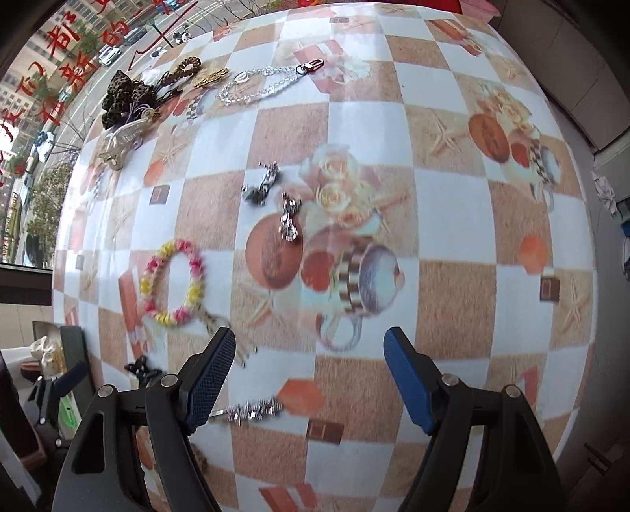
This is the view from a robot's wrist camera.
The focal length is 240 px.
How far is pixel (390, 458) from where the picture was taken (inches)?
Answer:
It's about 5.2 inches away.
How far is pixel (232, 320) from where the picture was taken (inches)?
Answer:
It's about 6.5 inches away.
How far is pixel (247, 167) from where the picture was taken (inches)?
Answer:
It's about 7.0 inches away.
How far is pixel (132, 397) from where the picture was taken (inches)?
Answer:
It's about 2.4 inches away.
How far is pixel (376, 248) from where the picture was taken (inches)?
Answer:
It's about 6.0 inches away.
